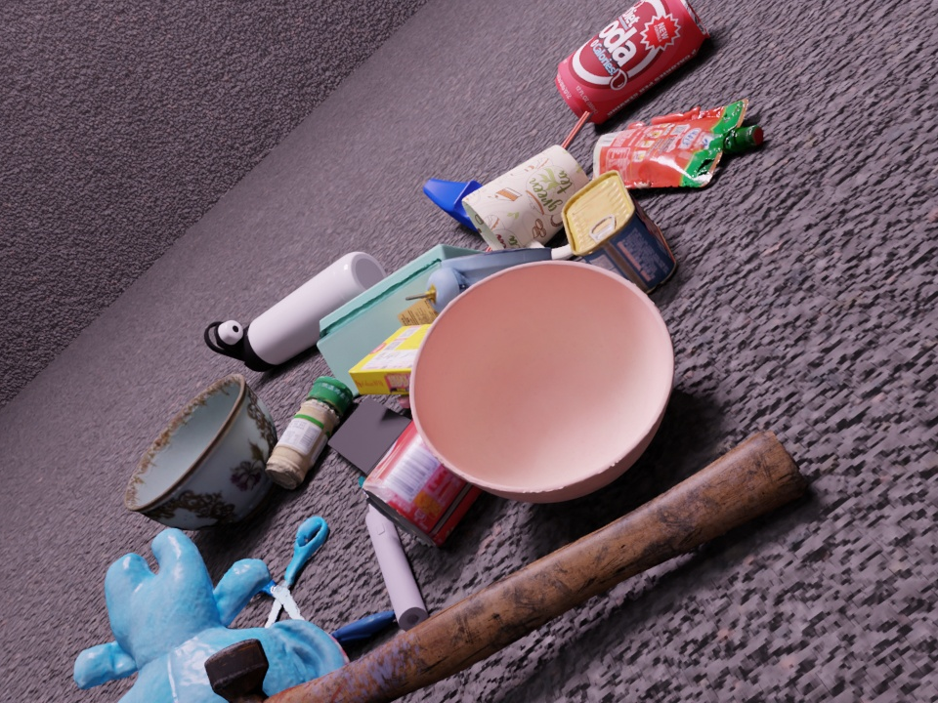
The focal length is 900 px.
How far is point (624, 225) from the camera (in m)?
0.633
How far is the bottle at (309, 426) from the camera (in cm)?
84.1
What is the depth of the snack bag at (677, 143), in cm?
72.7
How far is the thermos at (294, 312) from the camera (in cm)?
105.1
